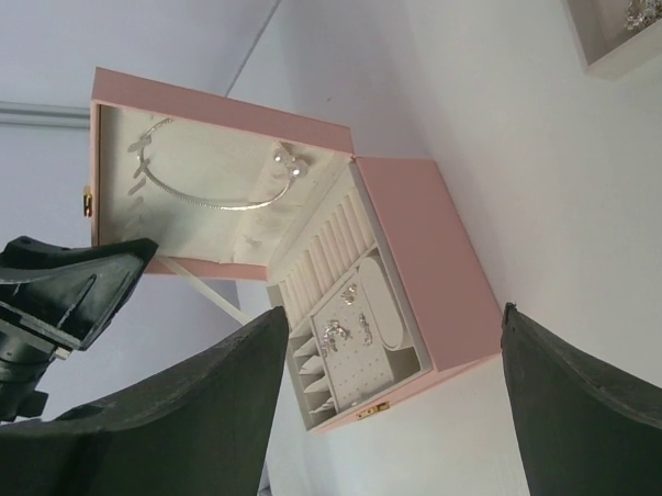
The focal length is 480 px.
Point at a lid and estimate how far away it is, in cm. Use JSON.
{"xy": [201, 154], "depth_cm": 35.9}
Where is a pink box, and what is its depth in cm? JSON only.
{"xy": [389, 274], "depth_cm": 32.3}
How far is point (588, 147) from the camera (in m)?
0.288
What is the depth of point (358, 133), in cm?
49.5
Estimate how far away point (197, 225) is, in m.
0.438
